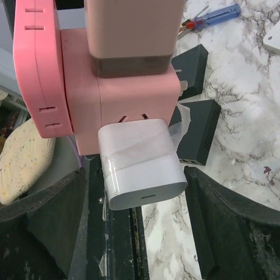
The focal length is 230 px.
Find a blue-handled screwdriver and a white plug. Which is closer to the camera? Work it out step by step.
Blue-handled screwdriver: pixel (207, 17), depth ≈ 46.2 cm
White plug: pixel (142, 167), depth ≈ 11.1 cm
Depths: 11.1 < 46.2
Answer: white plug
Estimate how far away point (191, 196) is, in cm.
13.1
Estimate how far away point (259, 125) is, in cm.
30.3
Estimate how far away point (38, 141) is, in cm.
78.1
